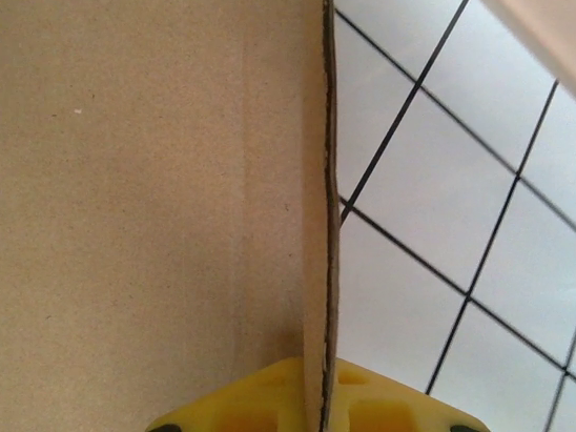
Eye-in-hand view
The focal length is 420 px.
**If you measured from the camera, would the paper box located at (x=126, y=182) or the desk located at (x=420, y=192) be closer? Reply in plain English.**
In the comparison between the paper box located at (x=126, y=182) and the desk located at (x=420, y=192), the closer to the camera is the paper box.

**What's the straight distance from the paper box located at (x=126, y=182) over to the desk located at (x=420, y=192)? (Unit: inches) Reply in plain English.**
The paper box located at (x=126, y=182) and the desk located at (x=420, y=192) are 6.7 inches apart.

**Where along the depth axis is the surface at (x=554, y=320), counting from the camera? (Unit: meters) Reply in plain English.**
The surface at (x=554, y=320) appears at a camera distance of 0.281 meters.

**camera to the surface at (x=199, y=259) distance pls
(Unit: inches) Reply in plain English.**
From the lens, the surface at (x=199, y=259) is about 7.3 inches away.

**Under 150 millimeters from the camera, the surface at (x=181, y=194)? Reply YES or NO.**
NO

